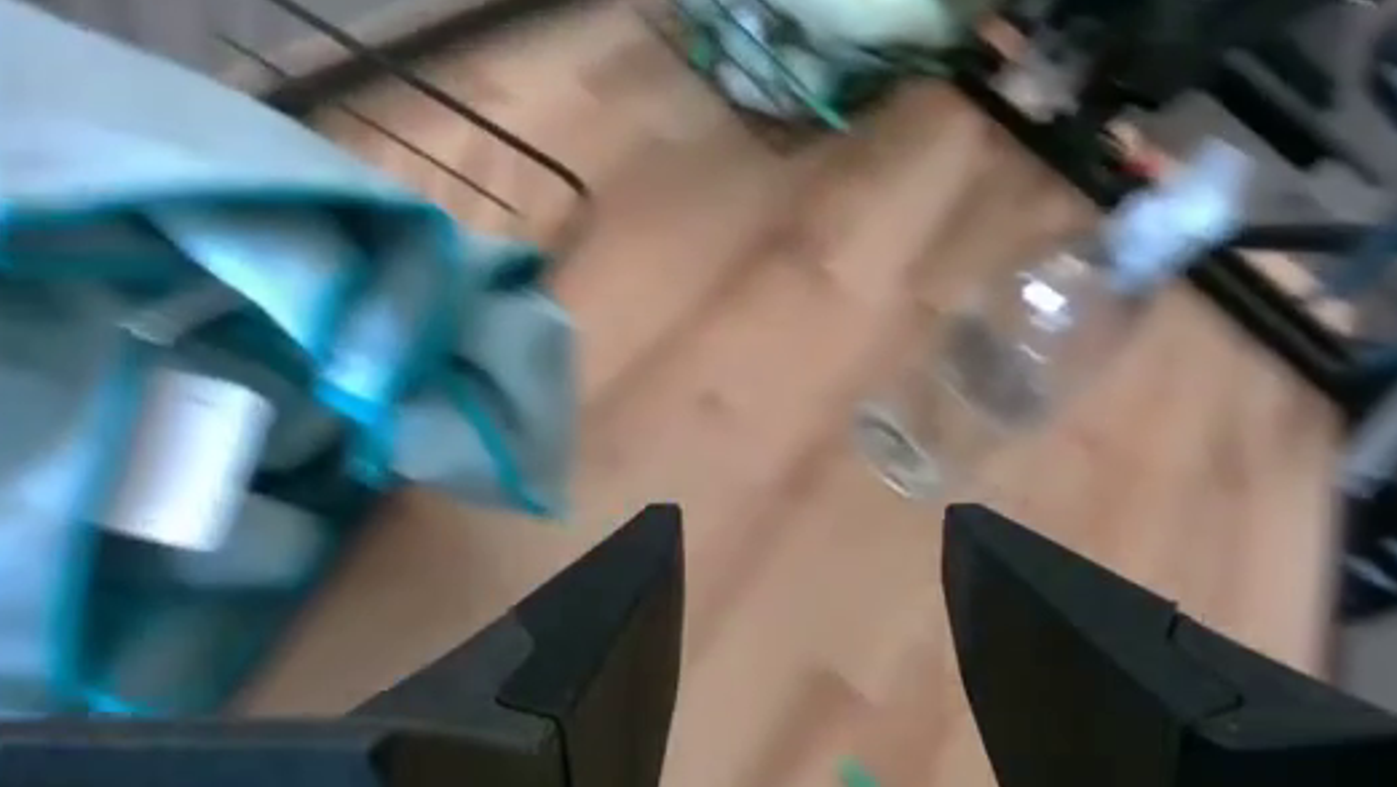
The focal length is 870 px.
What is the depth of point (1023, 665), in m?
0.082
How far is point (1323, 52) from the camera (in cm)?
103.3
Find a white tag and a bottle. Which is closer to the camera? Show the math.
White tag: at (191, 459), depth: about 25.5 cm
Bottle: at (1037, 330), depth: about 42.1 cm
Depths: 25.5 < 42.1
Closer to the camera: white tag
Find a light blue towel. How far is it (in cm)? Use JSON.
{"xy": [97, 188], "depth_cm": 22.0}
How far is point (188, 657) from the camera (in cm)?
30.3
